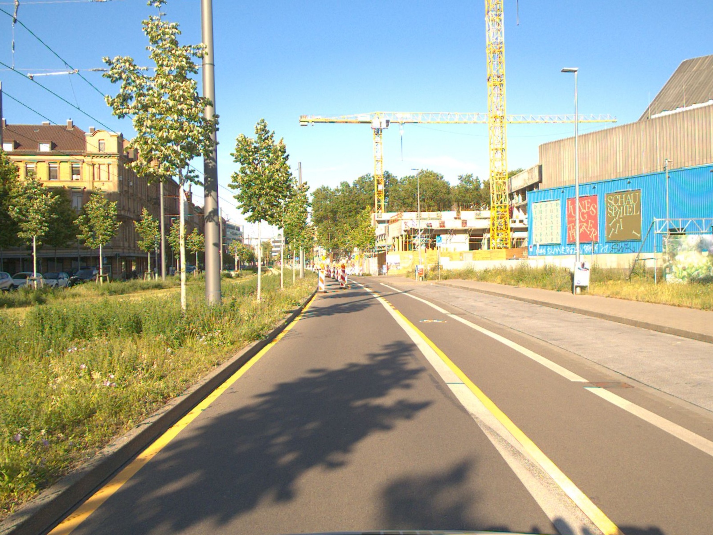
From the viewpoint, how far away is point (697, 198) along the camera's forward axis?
58457mm

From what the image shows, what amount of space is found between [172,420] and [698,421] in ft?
17.2

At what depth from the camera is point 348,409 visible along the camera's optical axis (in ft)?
25.2

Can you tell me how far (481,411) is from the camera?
765cm

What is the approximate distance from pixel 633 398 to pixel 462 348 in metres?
5.06

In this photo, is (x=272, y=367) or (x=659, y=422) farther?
(x=272, y=367)

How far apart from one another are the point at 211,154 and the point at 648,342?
936 cm

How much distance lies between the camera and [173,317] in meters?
13.0

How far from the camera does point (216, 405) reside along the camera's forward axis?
7.90m

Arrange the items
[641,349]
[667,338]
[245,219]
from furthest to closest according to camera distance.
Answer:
[245,219], [667,338], [641,349]

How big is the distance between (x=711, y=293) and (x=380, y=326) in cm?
913

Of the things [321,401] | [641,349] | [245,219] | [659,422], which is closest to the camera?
[659,422]

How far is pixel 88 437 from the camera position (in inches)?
236

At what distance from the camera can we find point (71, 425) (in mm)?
6619

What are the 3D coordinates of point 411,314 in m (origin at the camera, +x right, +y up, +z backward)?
(1.74, -1.40, -22.49)

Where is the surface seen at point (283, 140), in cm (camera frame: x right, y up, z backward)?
(-256, 425, -2541)

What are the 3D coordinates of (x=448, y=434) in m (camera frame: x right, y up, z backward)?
(0.85, -1.47, -6.61)

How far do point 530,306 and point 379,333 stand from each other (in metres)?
9.78

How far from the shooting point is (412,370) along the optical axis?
1058cm

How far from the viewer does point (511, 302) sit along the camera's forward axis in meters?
27.1

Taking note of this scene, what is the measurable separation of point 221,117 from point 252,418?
8965 mm

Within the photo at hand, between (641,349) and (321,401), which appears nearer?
(321,401)

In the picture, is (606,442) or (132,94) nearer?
(606,442)
